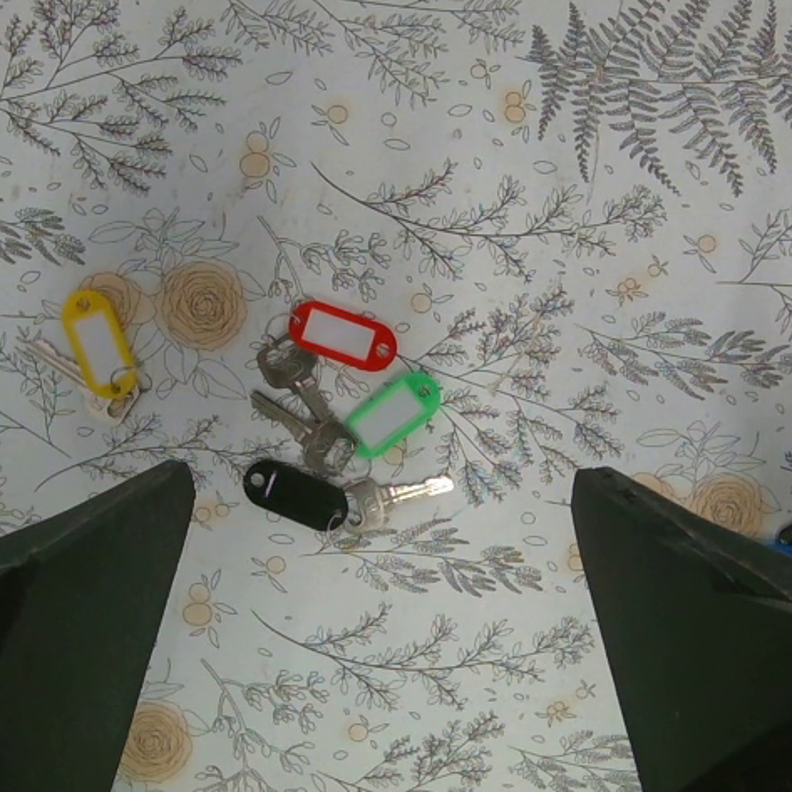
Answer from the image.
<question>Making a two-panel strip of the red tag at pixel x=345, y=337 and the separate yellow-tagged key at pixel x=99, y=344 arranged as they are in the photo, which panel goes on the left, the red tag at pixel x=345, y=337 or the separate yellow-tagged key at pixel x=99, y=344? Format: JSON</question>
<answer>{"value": "the separate yellow-tagged key"}</answer>
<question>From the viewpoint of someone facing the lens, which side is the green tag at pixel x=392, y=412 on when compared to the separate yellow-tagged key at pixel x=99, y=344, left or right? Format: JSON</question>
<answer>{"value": "left"}</answer>
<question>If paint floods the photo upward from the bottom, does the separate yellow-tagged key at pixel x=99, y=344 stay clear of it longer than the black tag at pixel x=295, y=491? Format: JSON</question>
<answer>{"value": "yes"}</answer>
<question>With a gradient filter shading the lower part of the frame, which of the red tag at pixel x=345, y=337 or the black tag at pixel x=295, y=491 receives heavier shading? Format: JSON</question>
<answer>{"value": "the black tag"}</answer>
